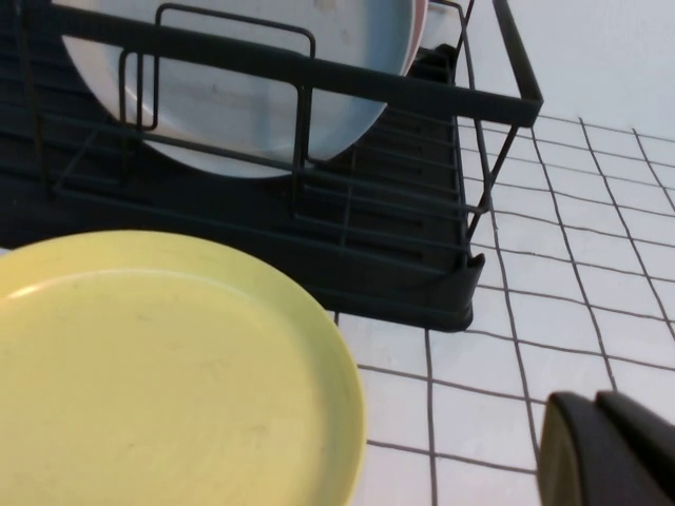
**Question:** Next: the table near column 569, row 306 or the plate near column 158, row 378, which is closer to the camera? Format: JSON
**Answer:** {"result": "plate"}

**Question:** Next: the spot at pixel column 294, row 214 or the spot at pixel column 629, row 93, which is closer to the camera? Format: JSON
**Answer:** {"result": "spot at pixel column 294, row 214"}

**Question:** Next: the rack near column 400, row 264 or the spot at pixel column 609, row 414, which is closer to the camera? Format: JSON
**Answer:** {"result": "spot at pixel column 609, row 414"}

**Question:** Next: the spot at pixel column 110, row 69 or the spot at pixel column 121, row 36, which is closer to the camera? Format: JSON
**Answer:** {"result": "spot at pixel column 121, row 36"}

